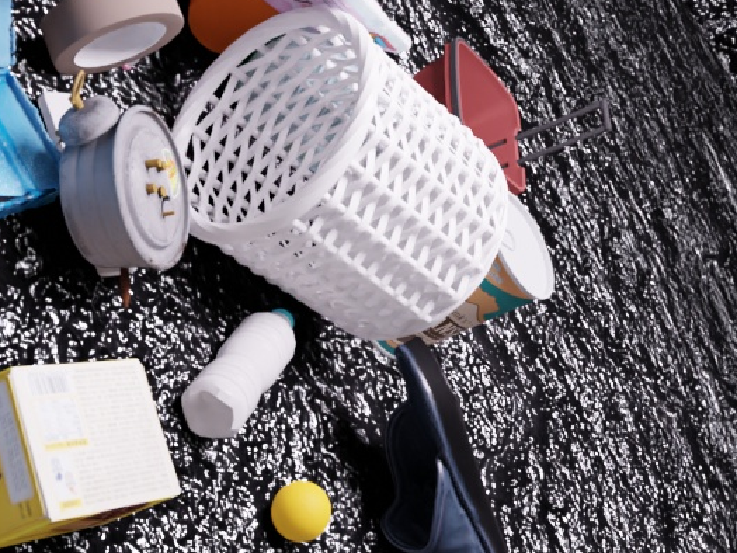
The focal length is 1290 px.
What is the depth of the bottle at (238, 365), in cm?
88.8
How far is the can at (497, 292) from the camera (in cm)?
109.6
